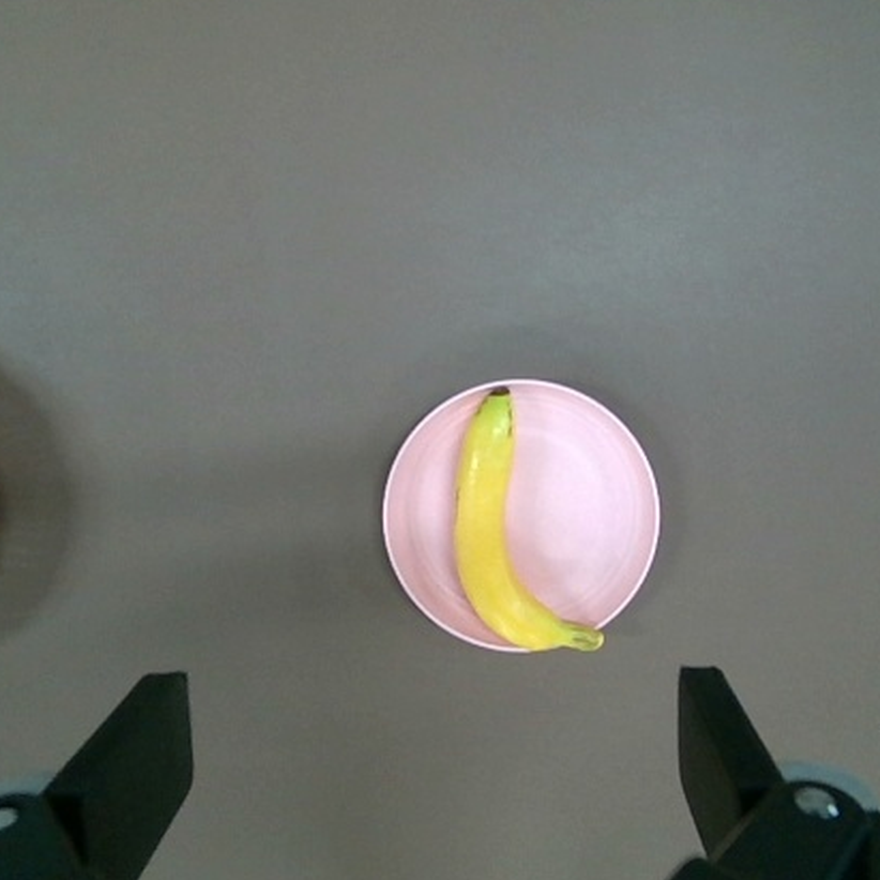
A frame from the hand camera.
From the end effector fingertips to the banana at x=495, y=551 it is 43.3 cm.
